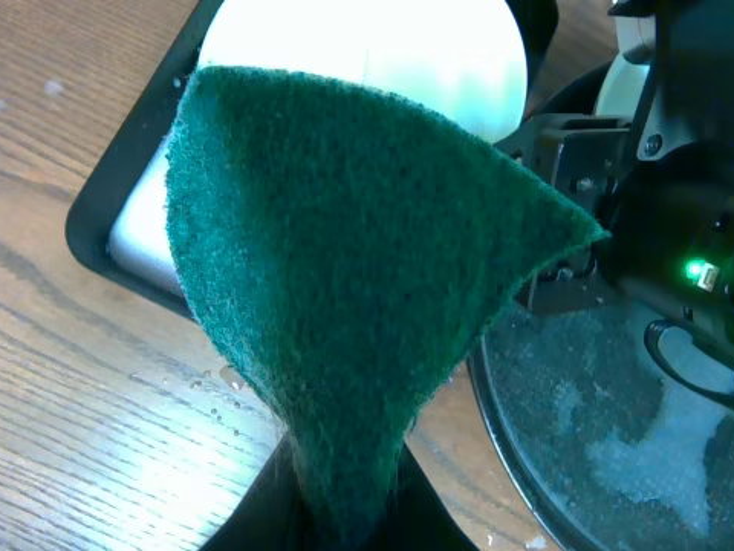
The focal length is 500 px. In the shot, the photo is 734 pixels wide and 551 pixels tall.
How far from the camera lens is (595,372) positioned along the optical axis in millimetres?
303

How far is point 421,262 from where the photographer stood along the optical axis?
6.7 centimetres

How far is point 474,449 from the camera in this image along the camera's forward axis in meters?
0.292

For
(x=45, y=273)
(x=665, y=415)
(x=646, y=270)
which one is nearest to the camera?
(x=646, y=270)

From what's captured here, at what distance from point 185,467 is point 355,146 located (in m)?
0.256

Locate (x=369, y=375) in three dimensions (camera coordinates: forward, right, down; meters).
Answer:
(0.066, 0.000, 0.013)

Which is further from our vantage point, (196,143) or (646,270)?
(646,270)

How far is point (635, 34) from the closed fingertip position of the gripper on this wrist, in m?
0.166

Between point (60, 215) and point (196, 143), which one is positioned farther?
point (60, 215)

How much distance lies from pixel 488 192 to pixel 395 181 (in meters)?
0.013

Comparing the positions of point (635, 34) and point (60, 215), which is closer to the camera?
point (635, 34)

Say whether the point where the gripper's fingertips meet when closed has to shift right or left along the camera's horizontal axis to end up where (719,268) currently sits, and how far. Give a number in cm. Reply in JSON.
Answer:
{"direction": "right", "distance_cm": 10.3}

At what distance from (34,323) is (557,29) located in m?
0.379

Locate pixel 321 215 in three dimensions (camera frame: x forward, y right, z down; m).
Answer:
(0.066, -0.006, -0.008)

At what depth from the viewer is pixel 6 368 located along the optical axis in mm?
262

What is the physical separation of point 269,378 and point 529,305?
0.139 m

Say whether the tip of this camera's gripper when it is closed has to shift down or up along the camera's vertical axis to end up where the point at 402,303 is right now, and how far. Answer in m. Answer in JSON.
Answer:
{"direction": "up", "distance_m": 0.030}

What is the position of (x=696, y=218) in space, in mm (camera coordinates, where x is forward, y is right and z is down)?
(150, 97, -17)

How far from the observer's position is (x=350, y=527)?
2.59 inches

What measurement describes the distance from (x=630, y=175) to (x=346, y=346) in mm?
148

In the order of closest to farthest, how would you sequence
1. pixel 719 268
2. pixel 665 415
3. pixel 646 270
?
pixel 719 268
pixel 646 270
pixel 665 415

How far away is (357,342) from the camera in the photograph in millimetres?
66

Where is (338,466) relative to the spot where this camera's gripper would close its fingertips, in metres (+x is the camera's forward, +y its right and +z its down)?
(-0.030, 0.002, -0.009)

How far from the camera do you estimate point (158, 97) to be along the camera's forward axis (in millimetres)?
276

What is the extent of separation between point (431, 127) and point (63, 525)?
0.972 feet

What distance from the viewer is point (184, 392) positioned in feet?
0.898

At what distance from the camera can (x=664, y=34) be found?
157 millimetres
